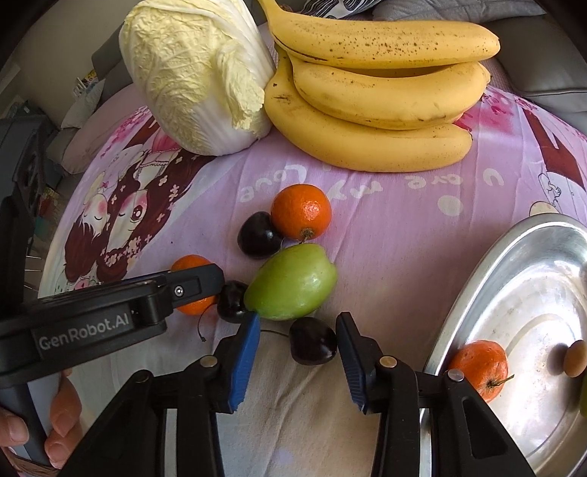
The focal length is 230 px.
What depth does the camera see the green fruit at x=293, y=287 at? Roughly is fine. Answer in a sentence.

That's 12cm.

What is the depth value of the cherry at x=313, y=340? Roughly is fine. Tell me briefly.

Approximately 11cm.

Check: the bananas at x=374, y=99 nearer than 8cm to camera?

No

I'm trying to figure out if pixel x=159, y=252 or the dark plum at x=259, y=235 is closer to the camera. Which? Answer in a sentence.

That would be the dark plum at x=259, y=235.

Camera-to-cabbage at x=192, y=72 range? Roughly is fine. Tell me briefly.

Approximately 11cm.

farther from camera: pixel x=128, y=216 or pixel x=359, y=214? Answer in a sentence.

Pixel x=128, y=216 is further.

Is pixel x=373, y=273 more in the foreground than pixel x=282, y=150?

Yes

